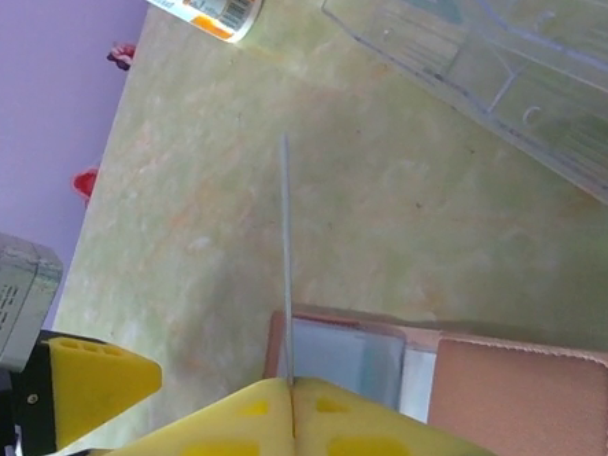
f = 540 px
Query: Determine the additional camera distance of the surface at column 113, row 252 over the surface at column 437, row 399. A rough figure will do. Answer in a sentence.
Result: It's 307 millimeters farther away.
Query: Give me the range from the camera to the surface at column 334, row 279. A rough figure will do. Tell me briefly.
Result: 249 millimeters.
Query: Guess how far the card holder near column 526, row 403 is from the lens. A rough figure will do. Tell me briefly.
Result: 169 millimeters.
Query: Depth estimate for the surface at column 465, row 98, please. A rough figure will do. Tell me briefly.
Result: 214 millimeters from the camera.
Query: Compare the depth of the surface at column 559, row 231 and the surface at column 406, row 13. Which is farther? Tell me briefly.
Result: Farther: the surface at column 406, row 13
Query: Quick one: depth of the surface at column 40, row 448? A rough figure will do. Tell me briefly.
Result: 268 millimeters, roughly.
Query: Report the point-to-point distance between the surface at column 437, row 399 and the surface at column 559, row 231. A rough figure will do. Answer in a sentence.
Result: I get 70 millimeters.
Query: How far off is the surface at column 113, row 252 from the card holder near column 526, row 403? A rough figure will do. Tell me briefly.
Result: About 412 millimeters apart.
